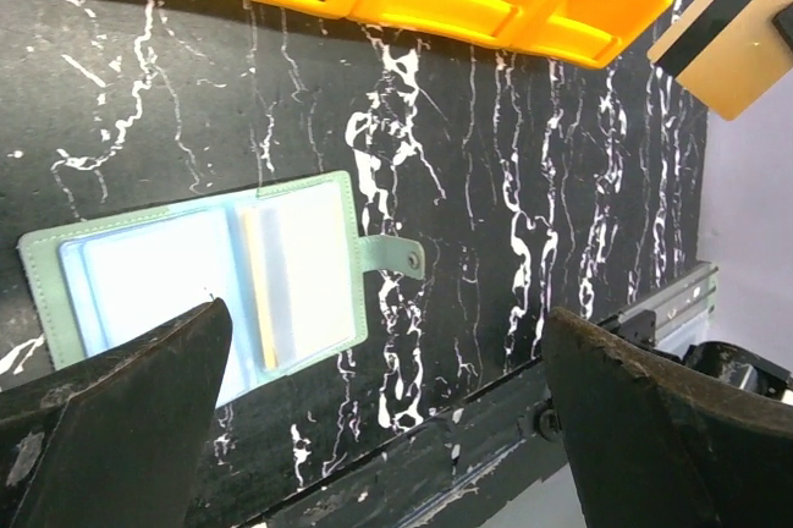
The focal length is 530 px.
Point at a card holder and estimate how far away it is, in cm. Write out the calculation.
Pixel: (264, 247)
Endpoints: (45, 334), (423, 257)
Apparent size = √((423 - 45)² + (334 - 257)²) = 386 px
True size ≈ 17.7 cm
Distance = focal length · true size / apparent size = 530 · 17.7 / 386 = 24.3 cm
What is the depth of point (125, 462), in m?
0.092
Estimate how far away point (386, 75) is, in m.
0.307
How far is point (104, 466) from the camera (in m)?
0.085
